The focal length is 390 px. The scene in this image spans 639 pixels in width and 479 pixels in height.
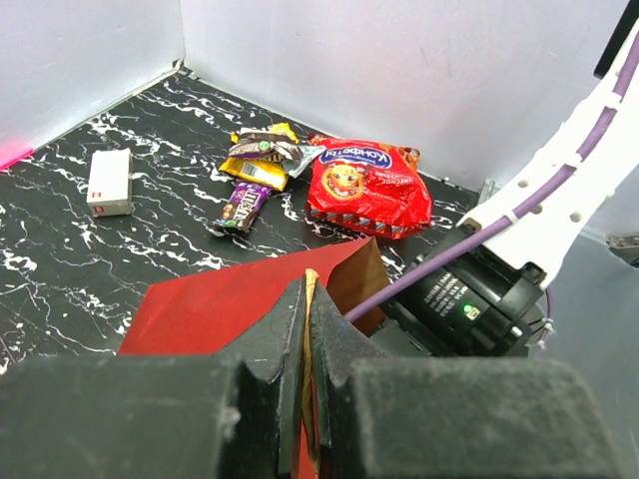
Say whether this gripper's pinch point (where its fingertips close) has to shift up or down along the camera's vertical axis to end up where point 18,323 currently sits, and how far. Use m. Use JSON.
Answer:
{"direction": "down", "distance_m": 0.080}

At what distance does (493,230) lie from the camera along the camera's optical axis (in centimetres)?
23.2

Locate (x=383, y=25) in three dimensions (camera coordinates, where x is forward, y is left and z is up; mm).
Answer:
(663, -122, 370)

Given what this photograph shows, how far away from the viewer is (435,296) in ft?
0.803

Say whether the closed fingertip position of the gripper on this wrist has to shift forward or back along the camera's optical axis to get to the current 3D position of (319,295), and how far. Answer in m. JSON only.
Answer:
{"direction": "back", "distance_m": 0.023}

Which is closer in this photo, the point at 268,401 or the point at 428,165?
the point at 268,401

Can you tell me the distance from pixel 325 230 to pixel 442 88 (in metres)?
0.331

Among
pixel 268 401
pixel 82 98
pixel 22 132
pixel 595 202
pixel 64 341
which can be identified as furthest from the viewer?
pixel 82 98

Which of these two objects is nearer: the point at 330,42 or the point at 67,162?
the point at 67,162

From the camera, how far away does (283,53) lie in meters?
0.787

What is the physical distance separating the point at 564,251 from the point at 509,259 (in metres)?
0.032

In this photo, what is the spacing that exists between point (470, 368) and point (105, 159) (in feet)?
2.280

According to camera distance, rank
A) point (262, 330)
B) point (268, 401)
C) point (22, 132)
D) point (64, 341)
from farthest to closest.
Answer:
point (22, 132) > point (64, 341) > point (262, 330) > point (268, 401)

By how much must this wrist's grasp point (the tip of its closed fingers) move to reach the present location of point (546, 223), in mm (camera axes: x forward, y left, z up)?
(81, -141, 30)

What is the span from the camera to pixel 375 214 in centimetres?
60.4

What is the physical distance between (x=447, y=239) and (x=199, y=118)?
667 mm

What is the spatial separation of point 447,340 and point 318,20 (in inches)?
26.18

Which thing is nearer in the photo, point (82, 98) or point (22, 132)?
point (22, 132)

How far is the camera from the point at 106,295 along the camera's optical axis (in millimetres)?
506

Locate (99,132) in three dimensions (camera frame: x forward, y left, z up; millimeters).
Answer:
(712, 391, 202)

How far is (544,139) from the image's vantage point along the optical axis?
67.0cm

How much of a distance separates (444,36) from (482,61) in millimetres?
74

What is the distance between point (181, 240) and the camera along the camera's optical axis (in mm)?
579

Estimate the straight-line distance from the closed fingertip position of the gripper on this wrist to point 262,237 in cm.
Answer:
46.5

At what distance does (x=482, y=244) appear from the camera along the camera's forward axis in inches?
9.34

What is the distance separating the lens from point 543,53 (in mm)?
589

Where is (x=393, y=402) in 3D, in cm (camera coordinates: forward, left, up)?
(3.1, -0.6, -1.3)
